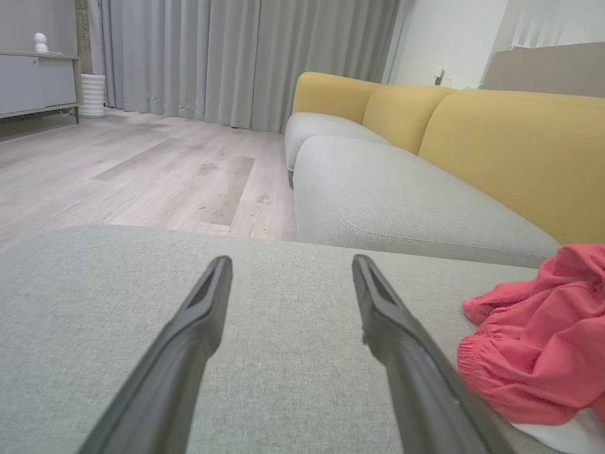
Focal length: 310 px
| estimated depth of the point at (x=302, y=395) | 20.0 centimetres. |
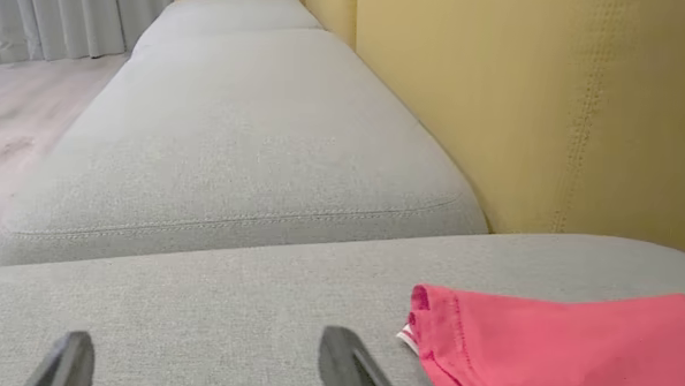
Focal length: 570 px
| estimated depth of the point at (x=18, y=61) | 342.3 centimetres. |
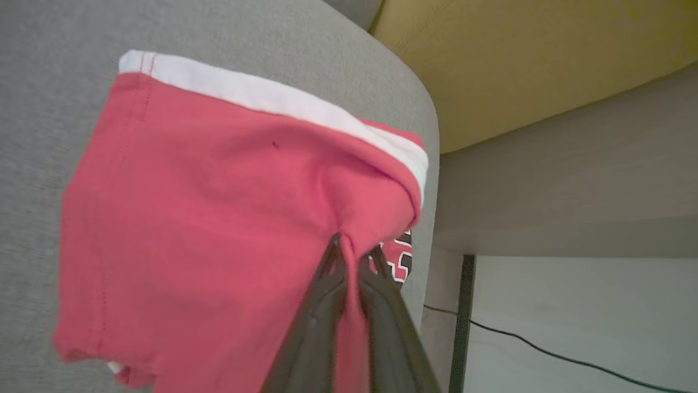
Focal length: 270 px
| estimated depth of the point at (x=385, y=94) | 31.9 centimetres. |
